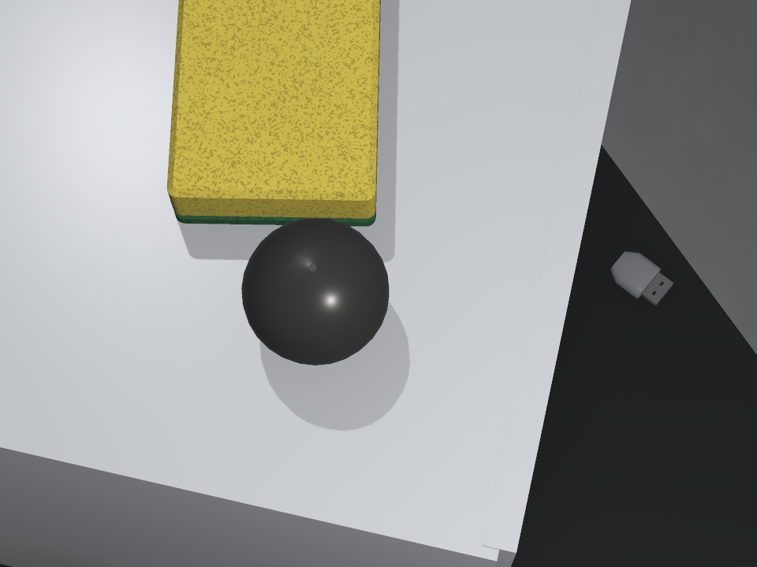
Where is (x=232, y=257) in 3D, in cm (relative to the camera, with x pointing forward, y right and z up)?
(52.9, -4.5, 0.8)

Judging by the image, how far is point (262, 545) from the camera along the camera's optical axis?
57.1cm

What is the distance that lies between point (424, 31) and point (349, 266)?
4.10 inches

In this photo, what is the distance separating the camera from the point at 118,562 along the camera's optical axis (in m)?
0.701

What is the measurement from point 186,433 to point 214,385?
0.055 ft

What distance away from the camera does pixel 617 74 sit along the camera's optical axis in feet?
5.128

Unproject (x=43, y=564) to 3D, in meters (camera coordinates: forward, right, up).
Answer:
(0.766, -0.148, -0.124)

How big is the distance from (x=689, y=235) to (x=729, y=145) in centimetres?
9.4

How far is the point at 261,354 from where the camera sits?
519 mm

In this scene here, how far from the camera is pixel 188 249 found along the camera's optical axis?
0.530 meters

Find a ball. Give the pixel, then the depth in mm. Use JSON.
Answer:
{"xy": [315, 291], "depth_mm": 481}

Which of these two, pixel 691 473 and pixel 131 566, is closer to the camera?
pixel 131 566

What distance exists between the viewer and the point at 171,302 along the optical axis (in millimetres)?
524

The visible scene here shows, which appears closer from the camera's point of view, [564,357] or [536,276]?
[536,276]

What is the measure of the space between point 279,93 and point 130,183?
0.186 ft

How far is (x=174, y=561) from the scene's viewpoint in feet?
2.157

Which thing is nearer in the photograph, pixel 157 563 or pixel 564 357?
pixel 157 563

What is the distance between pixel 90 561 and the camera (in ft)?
2.353
